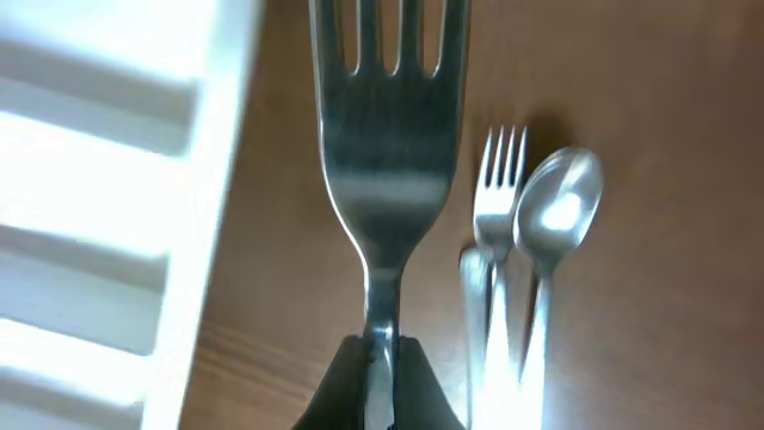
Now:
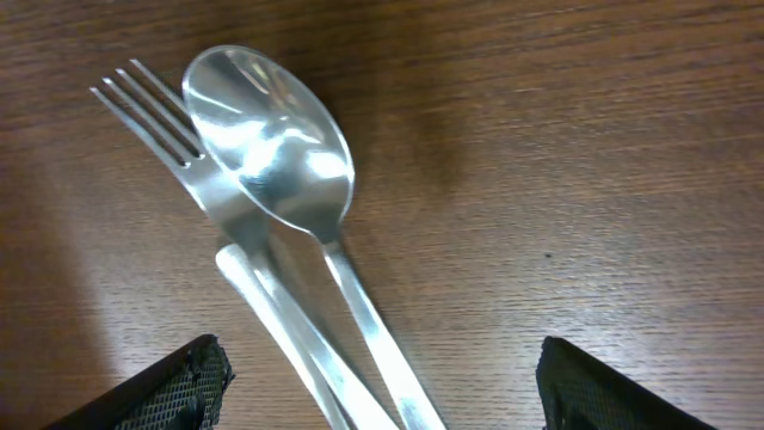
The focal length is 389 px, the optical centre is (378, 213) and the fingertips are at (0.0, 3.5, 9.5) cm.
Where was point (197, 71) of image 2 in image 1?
[561, 161]
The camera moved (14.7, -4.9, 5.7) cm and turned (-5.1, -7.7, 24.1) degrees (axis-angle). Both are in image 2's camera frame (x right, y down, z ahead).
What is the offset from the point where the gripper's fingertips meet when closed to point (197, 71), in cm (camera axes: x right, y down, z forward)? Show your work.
Match in image 1: (561, 161)
Lens distortion: small
With the camera's turn undone = (561, 161) rotated by (5.1, 7.7, -24.1) degrees = (584, 32)
Disparity in x = 584 - 197 = 387 px
Pixels from centre = 584 - 378 = 206 px
Depth = (focal length * move right - pixels from centre * move ahead) / disparity = (389 * 14.7 - 206 * 5.7) / 387 = (5718.3 - 1174.2) / 387 = 4544.1 / 387 = 11.7 cm
Right of the camera = (x - centre x) * depth / focal length = (197 - 378) * 11.7 / 389 = -5.4 cm
Down from the camera = (y - centre y) * depth / focal length = (71 - 213) * 11.7 / 389 = -4.3 cm
From the fingertips = (right, down, depth) - fingertips = (-5.4, -4.3, 11.7) - (0.0, 3.5, 9.5) = (-5.4, -7.8, 2.2) cm
If I closed now, would that point be between the fingertips? no
